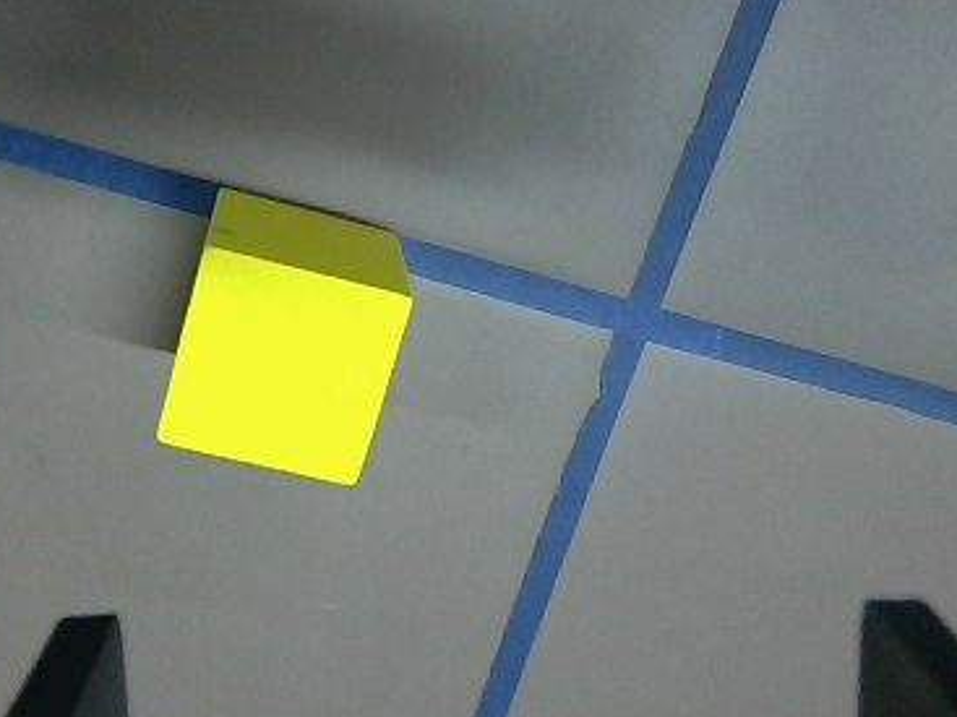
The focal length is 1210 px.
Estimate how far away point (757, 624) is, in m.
0.37
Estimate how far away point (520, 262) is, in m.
0.33
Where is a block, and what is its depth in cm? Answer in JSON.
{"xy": [285, 335], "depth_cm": 27.5}
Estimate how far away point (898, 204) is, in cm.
33.3
